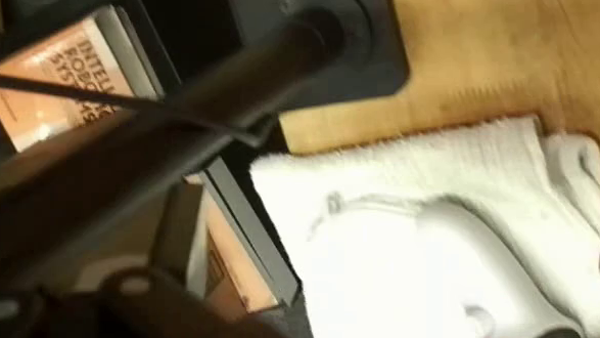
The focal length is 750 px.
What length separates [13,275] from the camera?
0.653 feet

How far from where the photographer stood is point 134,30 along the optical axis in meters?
0.91

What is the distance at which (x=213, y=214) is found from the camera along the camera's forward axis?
37.04 inches

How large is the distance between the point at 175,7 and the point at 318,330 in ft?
1.97

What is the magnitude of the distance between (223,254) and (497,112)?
0.65 m

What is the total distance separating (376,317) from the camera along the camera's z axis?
427 millimetres

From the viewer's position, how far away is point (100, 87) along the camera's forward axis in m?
0.91

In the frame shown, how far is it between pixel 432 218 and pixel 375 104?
0.06 meters

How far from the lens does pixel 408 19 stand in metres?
0.35

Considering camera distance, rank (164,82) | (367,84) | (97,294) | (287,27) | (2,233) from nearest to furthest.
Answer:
(97,294) → (2,233) → (287,27) → (367,84) → (164,82)

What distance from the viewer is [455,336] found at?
411 mm

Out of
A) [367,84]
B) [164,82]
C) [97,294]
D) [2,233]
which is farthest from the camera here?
[164,82]

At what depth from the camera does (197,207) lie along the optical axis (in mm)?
144

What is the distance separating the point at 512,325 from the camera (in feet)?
1.16

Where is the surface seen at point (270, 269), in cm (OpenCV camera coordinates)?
(-3.8, 12.5, 95.5)

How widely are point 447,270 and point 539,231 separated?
1.82 inches

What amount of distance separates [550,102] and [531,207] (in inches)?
1.90

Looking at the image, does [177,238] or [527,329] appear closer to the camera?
[177,238]

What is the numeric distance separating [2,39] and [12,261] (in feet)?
2.97

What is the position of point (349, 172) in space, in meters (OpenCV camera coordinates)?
(0.025, 0.002, 0.387)

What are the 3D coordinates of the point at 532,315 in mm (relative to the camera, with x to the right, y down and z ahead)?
(105, 66, 353)

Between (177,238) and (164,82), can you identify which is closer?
(177,238)

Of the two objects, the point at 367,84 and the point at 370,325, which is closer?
the point at 367,84
